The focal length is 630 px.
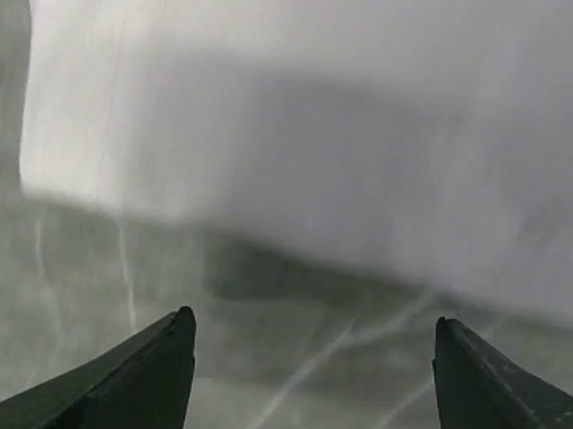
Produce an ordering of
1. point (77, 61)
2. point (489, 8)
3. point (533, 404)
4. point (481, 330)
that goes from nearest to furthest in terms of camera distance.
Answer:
point (533, 404) → point (489, 8) → point (77, 61) → point (481, 330)

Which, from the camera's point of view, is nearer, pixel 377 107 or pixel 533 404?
pixel 533 404

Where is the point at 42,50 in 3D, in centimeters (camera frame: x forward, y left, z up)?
(13.1, 4.8, 3.3)

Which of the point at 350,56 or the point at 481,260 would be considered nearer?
the point at 350,56

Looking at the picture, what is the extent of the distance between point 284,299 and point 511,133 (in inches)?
2.74

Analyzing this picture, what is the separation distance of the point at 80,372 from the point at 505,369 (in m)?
0.07

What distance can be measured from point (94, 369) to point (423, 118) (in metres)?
0.08

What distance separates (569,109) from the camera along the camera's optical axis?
117 millimetres

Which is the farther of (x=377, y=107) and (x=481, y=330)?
(x=481, y=330)

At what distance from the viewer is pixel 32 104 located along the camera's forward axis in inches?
5.46

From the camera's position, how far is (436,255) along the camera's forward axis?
143 millimetres

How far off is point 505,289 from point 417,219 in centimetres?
2.9

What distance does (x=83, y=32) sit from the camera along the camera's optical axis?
12.7cm

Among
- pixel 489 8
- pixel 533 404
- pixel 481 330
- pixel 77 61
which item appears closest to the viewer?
pixel 533 404

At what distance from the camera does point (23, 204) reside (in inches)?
6.15

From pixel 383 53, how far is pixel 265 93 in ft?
0.08

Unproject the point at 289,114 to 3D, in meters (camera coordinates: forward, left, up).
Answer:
(0.129, -0.001, 0.020)

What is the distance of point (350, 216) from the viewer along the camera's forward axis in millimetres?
141

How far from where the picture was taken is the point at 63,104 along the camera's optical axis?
5.40 inches

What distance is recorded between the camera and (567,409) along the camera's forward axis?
0.09 m

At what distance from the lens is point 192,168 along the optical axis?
0.14 metres

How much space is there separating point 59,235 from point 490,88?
0.11 metres

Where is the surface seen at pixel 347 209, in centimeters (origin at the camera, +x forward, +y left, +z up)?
(14.0, -1.4, 0.1)
